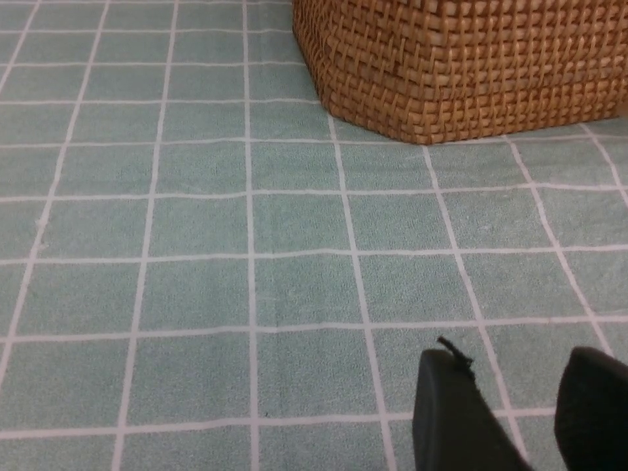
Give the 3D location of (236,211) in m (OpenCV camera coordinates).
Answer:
(-0.038, -0.012, 0.290)

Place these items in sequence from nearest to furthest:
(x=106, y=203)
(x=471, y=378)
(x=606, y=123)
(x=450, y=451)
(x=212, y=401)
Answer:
(x=450, y=451)
(x=471, y=378)
(x=212, y=401)
(x=106, y=203)
(x=606, y=123)

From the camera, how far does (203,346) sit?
0.236 metres

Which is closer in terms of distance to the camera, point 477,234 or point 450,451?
point 450,451

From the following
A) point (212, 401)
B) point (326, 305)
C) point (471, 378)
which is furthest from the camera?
point (326, 305)

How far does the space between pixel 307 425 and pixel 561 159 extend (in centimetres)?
21.4

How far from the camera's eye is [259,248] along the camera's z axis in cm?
27.5

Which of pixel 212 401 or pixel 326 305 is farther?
pixel 326 305

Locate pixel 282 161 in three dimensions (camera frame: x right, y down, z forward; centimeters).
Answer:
(-1.7, -4.0, 31.9)

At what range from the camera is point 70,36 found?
39.3 centimetres

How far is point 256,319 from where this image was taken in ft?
0.809

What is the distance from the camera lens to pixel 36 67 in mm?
365

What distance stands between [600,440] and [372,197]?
0.677ft

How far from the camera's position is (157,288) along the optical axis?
254 mm

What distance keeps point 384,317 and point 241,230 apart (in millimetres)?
80

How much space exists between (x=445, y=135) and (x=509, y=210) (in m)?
0.058

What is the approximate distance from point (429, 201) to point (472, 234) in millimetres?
28

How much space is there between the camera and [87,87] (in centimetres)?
35.4

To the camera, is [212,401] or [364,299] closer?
[212,401]

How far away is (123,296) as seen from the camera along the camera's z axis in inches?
9.84

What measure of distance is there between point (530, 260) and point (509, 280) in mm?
18

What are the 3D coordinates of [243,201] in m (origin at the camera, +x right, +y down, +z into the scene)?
(-0.036, -0.017, 0.295)

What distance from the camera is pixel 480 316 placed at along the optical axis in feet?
0.841
